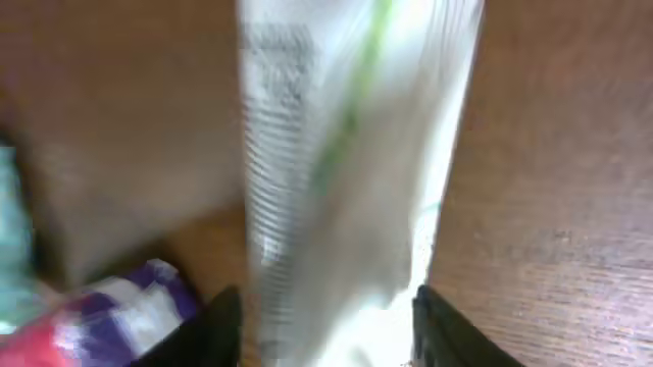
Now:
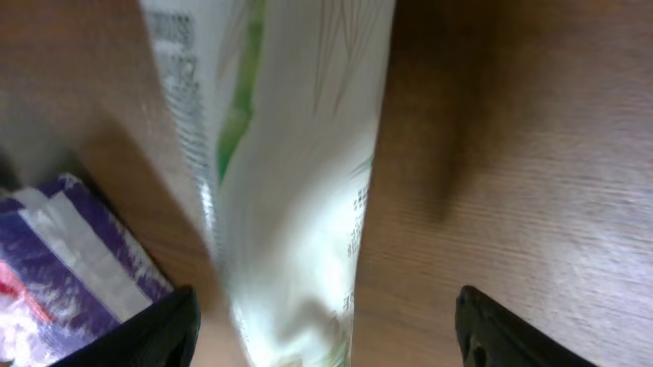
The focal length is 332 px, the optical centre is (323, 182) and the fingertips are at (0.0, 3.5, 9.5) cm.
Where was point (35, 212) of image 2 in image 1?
[129, 311]
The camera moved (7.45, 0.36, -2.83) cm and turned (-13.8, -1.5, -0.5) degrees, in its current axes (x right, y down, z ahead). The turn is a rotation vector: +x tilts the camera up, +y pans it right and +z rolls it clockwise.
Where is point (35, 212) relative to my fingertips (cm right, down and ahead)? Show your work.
In image 1: (129, 311)
Lens distortion: small
With the camera's turn undone = (129, 311) rotated by (13.8, 1.5, 0.5) degrees = (151, 223)
Shift in x = 151 - 35 = 116 px
Pixels from centre = 151 - 323 = -172 px
Depth = (focal length · move right - pixels from centre · move ahead) / shift = (332 · 7.45 - (-172) · (-2.83)) / 116 = (2473.4 - 486.76) / 116 = 1986.64 / 116 = 17.1 cm
Right of the camera ≈ -15.0 cm
Down from the camera ≈ 1.6 cm
From the fingertips = (right, down, depth) - fingertips = (-15.0, 1.6, 17.1) - (0.0, 3.5, 9.5) = (-15.0, -1.9, 7.6) cm
Between the fingers? no
